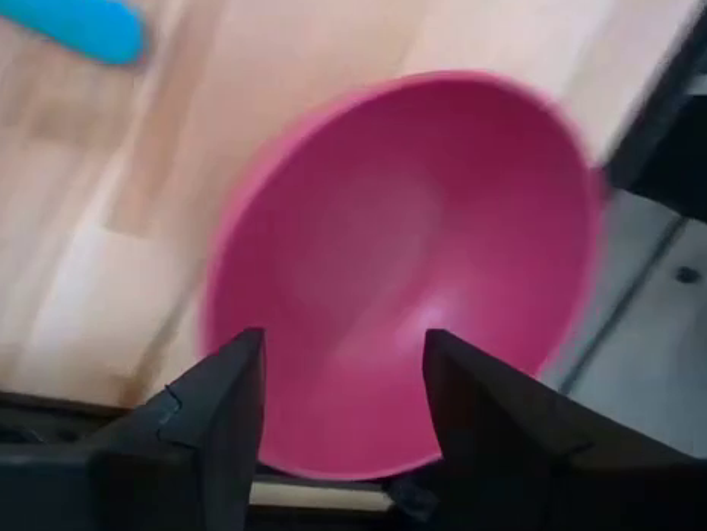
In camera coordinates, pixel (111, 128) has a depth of eighteen centimetres.
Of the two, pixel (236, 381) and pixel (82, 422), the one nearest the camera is pixel (236, 381).
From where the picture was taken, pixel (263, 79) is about twenty centimetres away.
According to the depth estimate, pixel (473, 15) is twenty-three centimetres from the camera.
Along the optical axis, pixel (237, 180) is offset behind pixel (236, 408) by fourteen centimetres.
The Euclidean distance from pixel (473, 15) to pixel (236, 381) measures twenty-one centimetres.
